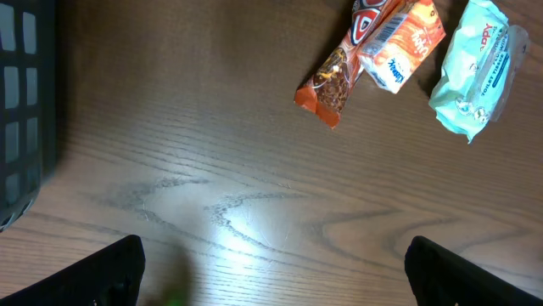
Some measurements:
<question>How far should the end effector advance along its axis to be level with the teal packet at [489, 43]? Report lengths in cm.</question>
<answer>About 20.1cm, forward only.</answer>
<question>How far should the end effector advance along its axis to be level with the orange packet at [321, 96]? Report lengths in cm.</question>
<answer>About 17.8cm, forward only.</answer>
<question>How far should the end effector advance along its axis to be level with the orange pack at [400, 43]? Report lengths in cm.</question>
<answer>About 18.1cm, forward only.</answer>
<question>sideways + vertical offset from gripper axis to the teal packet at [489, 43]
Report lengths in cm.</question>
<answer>You'd move 20.0cm to the right and 5.2cm up.</answer>
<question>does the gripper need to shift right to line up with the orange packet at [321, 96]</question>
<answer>yes</answer>
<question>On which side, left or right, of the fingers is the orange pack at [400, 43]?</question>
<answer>Right for the orange pack at [400, 43].</answer>
